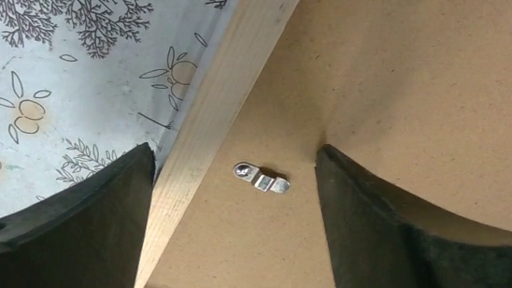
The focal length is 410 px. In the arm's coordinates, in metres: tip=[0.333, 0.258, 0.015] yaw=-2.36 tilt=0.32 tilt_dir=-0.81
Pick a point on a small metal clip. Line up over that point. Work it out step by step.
Small metal clip: pixel (265, 181)
Where the gripper would land: (233, 147)
Offset right in the picture: about 0.013 m
Offset up in the picture: about -0.017 m
Picture right, in the arm's axes = (cos(yaw), sin(yaw)) = (cos(-2.36), sin(-2.36)) = (-0.710, -0.704)
Picture up, in the arm's axes = (-sin(yaw), cos(yaw)) = (0.704, -0.710)
Move = offset right * picture right + offset up * picture up = 0.013 * (-0.710, -0.704) + (-0.017) * (0.704, -0.710) = (-0.021, 0.003) m
New position = tip + move = (0.333, 0.258) + (-0.021, 0.003) = (0.312, 0.261) m
Length of the move = sqrt((-0.021)^2 + 0.003^2) = 0.021 m
Lined up before moving (within 0.02 m)? 0.021 >= 0.02, so no
